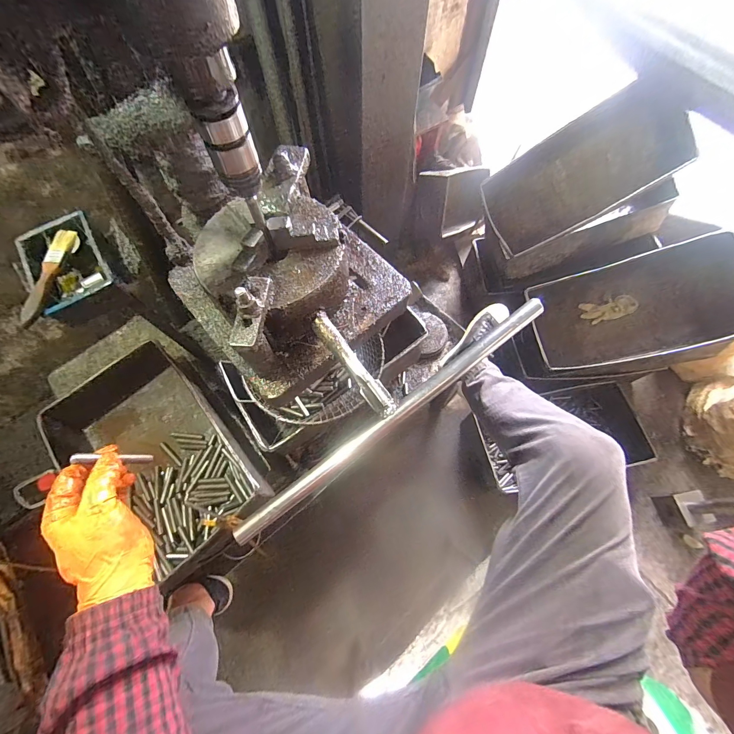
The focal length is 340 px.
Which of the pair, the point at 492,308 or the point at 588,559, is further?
the point at 492,308

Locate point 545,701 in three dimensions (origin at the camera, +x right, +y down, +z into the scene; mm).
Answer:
(183, 343, 345)

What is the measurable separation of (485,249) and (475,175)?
593mm

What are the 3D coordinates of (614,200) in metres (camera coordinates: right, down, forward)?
(0.922, -0.620, 1.254)

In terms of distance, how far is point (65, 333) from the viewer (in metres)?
1.345

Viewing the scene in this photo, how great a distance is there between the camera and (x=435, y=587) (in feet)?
3.812

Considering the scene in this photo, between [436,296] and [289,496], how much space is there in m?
1.467

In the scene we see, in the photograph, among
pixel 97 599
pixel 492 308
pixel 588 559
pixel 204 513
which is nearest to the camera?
pixel 97 599

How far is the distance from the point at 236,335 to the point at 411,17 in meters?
0.914

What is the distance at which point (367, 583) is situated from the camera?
3.901 feet

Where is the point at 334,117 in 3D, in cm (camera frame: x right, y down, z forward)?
(-11.0, -84.1, 113.6)

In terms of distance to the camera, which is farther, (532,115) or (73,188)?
(532,115)

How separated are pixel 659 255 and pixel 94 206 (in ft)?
6.106

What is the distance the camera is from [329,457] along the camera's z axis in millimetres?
389

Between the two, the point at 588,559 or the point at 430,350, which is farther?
the point at 430,350

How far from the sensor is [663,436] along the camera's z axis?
139.9 centimetres

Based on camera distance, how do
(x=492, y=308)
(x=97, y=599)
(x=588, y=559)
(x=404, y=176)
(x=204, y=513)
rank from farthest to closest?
(x=404, y=176)
(x=492, y=308)
(x=204, y=513)
(x=588, y=559)
(x=97, y=599)

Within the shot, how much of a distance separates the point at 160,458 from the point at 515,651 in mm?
764

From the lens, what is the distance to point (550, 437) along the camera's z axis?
58.0 cm

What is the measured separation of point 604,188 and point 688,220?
777 millimetres

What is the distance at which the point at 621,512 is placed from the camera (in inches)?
19.43

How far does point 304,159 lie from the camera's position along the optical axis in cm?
48.1

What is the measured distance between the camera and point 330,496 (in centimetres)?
129.4
